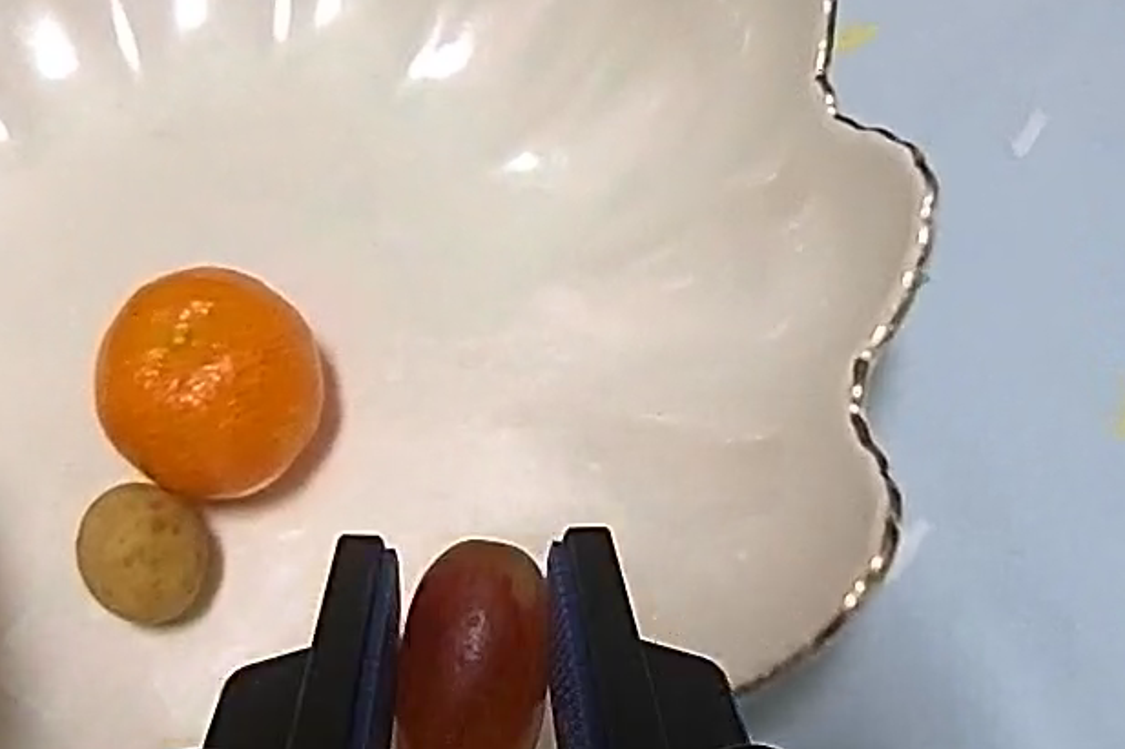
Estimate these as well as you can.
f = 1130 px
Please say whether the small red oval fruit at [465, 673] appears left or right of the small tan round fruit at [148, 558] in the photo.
right
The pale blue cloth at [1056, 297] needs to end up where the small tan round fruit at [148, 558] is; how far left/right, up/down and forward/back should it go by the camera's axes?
left: 19.1 centimetres, down: 4.7 centimetres and back: 3.0 centimetres
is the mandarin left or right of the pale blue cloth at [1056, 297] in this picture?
left
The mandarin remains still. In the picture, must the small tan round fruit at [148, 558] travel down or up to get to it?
up
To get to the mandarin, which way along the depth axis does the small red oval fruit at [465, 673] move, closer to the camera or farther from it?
farther
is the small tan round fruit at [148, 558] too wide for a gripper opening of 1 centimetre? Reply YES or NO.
YES
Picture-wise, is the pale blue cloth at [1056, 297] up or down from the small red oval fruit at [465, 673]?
up
